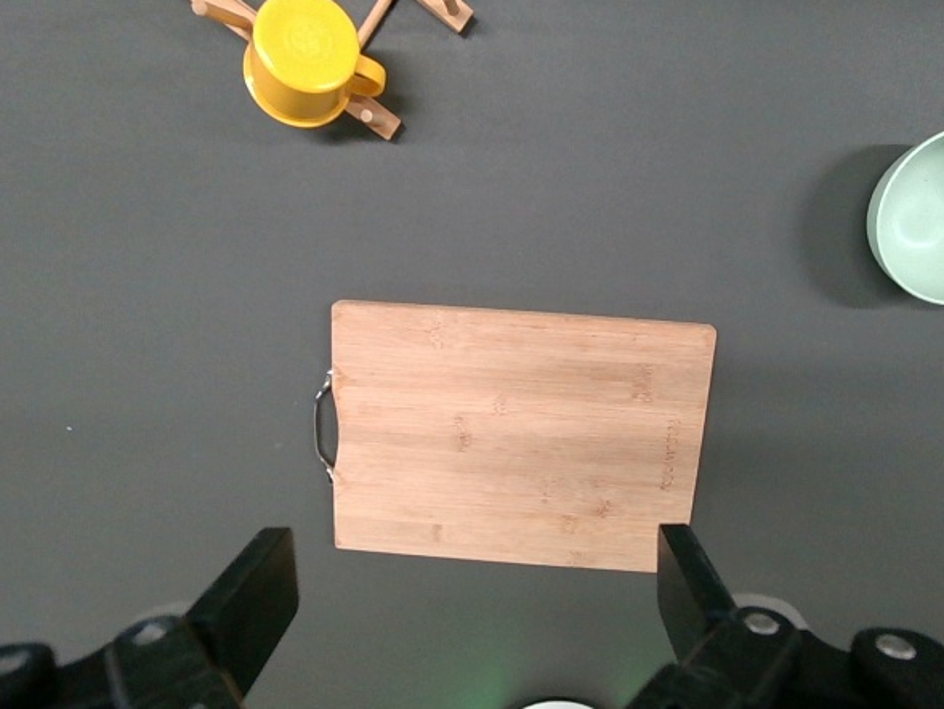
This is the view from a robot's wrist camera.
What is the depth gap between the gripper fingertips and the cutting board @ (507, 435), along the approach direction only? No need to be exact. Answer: 15 in more.
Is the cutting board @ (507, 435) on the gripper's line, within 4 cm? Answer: no
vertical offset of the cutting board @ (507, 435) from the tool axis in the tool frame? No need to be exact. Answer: You'd move 3 in down.
